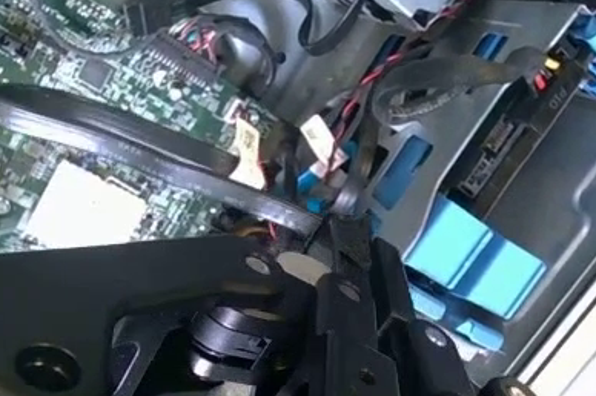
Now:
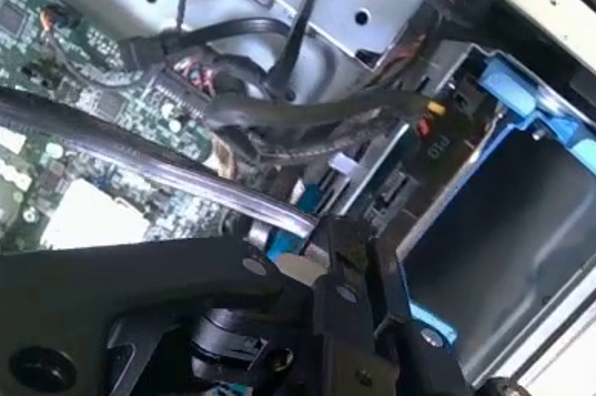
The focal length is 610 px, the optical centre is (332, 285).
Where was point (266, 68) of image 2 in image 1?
[260, 29]
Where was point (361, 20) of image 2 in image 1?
out of view
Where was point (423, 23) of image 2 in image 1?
out of view
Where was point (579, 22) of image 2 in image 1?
out of view
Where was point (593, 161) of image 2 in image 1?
out of view
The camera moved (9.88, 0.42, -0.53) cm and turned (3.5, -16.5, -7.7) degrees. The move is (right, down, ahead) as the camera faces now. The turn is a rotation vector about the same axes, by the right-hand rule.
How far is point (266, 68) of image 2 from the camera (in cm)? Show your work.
Same point in image 1: (260, 29)
Lens distortion: small
Corrected for the turn = (260, 29) rotated by (-3.5, 16.5, 7.7) degrees = (469, 73)
Shift in x = 469 - 266 = 203 px
Pixels from centre = 469 - 332 = 137 px
Depth = (focal length · move right - pixels from centre · move ahead) / shift = (610 · 9.88 - 137 · (-0.53)) / 203 = (6026.8 - (-72.61)) / 203 = 6099.41 / 203 = 30.0 cm
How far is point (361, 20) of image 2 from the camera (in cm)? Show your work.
Same point in image 1: out of view, so can't triangulate
Depth by eye ≈ 21.4 cm
